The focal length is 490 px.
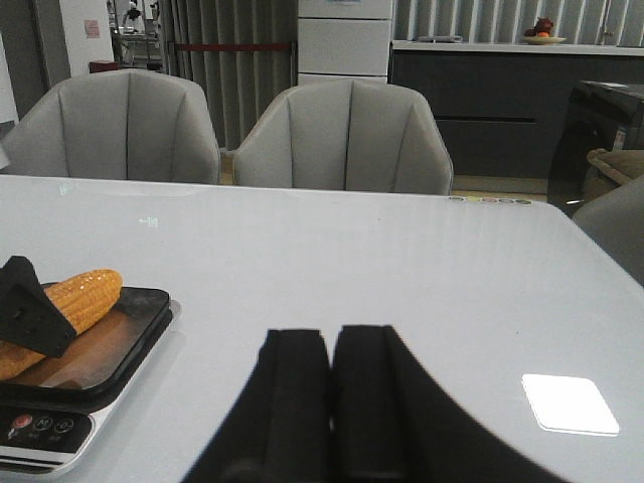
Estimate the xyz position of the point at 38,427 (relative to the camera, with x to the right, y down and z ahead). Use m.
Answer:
(-0.183, 0.129, 0.327)

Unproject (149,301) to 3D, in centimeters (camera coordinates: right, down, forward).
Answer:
(-15.3, 6.5, 44.9)

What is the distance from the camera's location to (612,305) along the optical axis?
0.54 meters

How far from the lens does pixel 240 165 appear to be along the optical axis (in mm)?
1097

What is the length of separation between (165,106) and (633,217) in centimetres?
96.0

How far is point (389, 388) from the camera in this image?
96mm

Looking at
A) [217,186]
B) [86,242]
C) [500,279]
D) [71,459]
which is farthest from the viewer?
[217,186]

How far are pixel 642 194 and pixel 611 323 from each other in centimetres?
31.0

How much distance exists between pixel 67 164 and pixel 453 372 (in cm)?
106.6

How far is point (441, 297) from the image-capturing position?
55.0 centimetres

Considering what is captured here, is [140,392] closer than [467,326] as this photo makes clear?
Yes

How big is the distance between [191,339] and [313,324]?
0.384 feet

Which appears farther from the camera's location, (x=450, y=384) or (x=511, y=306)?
(x=511, y=306)

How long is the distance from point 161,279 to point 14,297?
0.25 meters

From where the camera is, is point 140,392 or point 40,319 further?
point 140,392

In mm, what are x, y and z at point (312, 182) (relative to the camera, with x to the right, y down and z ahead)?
(-15, -112, 1177)

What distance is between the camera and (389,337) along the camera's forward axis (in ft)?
0.38

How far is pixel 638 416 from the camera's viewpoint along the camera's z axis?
38.6 cm

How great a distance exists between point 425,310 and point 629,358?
187 millimetres

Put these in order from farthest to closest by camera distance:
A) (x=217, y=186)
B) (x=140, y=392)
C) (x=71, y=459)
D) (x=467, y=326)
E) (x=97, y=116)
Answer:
(x=97, y=116)
(x=217, y=186)
(x=467, y=326)
(x=140, y=392)
(x=71, y=459)

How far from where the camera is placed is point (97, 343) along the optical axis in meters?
0.39

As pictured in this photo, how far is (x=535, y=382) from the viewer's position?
16.53 inches

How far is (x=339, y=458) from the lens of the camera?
8.0 cm
